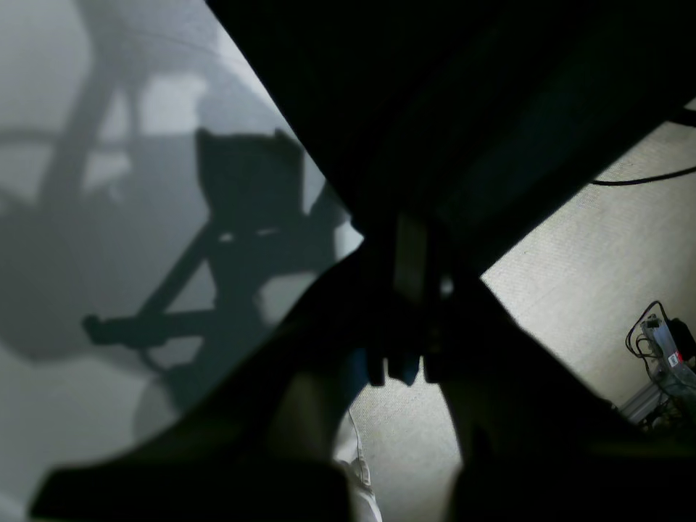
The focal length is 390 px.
The spot at (145,316) is how far from the spot at (69,123), in cm?

~8.7 cm

The spot at (191,270) is how far from the spot at (201,21), in cm?

~10.1 cm

The spot at (270,309) is how far from the spot at (151,129), in cm?

~9.7 cm

Is it the case that the spot at (251,245) is closer to the camera than the spot at (69,123)? (Y/N)

N

